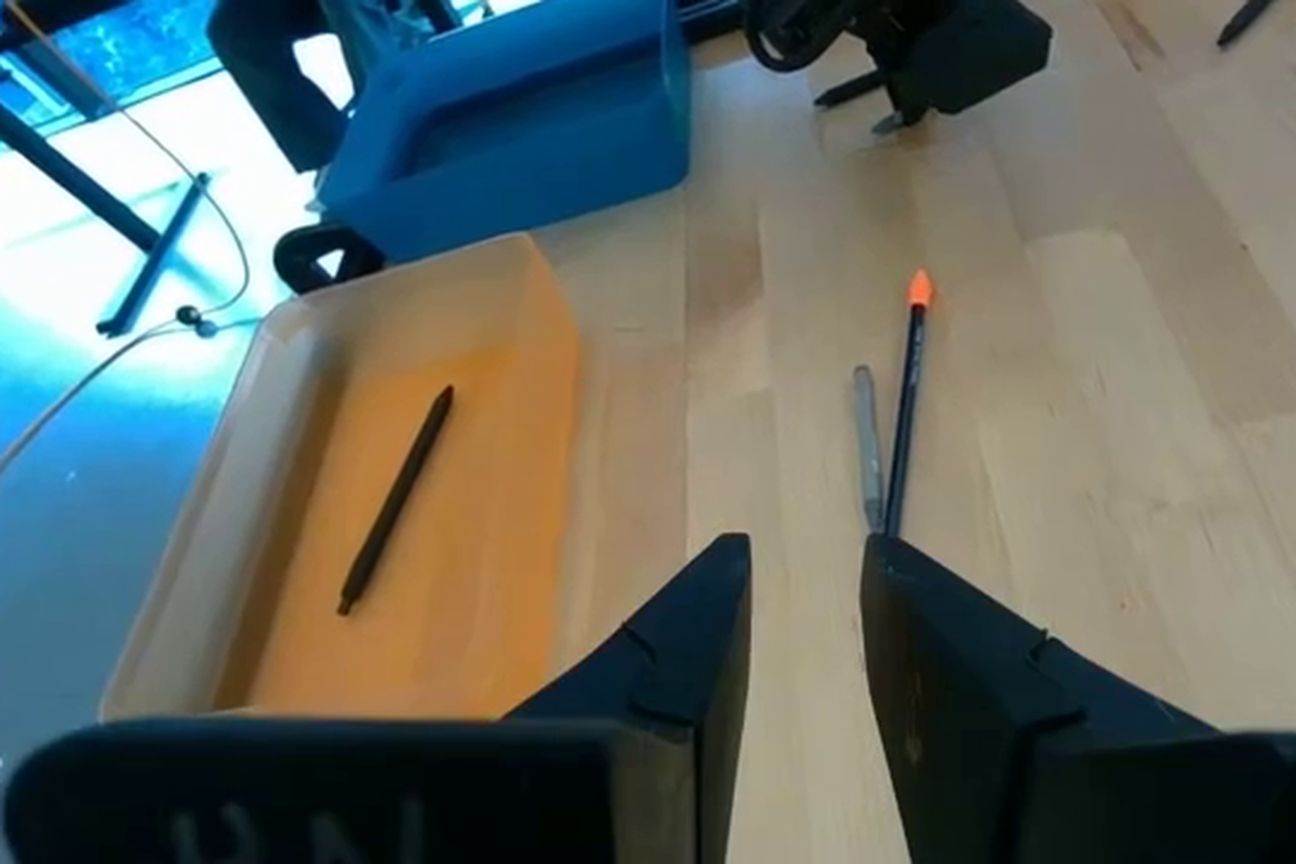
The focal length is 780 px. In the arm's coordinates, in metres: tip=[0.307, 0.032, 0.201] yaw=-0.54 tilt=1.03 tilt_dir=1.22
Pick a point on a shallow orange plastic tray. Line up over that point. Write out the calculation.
Shallow orange plastic tray: at (205, 577)
Going straight down, the gripper lands at: (945, 847)
Offset right in the picture ≈ -0.347 m
Offset up in the picture ≈ 0.131 m
Picture right, in the arm's axes = (cos(yaw), sin(yaw)) = (cos(-0.54), sin(-0.54)) = (0.858, -0.514)
Picture up, in the arm's axes = (-sin(yaw), cos(yaw)) = (0.514, 0.858)
Move = offset right × picture right + offset up × picture up = -0.347 × (0.858, -0.514) + 0.131 × (0.514, 0.858) = (-0.230, 0.291) m
Goal = tip + move = (0.307, 0.032) + (-0.230, 0.291) = (0.077, 0.323) m
Length of the move = √((-0.230)² + 0.291²) = 0.371 m
Already lined up (within 0.02 m)? 0.371 ≥ 0.02, so no
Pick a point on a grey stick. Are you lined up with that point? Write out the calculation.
Grey stick: at (870, 450)
Going straight down, the gripper lands at: (945, 847)
Offset right in the picture ≈ -0.008 m
Offset up in the picture ≈ 0.167 m
Picture right, in the arm's axes = (cos(yaw), sin(yaw)) = (cos(-0.54), sin(-0.54)) = (0.858, -0.514)
Picture up, in the arm's axes = (-sin(yaw), cos(yaw)) = (0.514, 0.858)
Move = offset right × picture right + offset up × picture up = -0.008 × (0.858, -0.514) + 0.167 × (0.514, 0.858) = (0.079, 0.147) m
Goal = tip + move = (0.307, 0.032) + (0.079, 0.147) = (0.386, 0.179) m
Length of the move = √(0.079² + 0.147²) = 0.167 m
Lined up (within 0.02 m)? 0.167 ≥ 0.02, so no
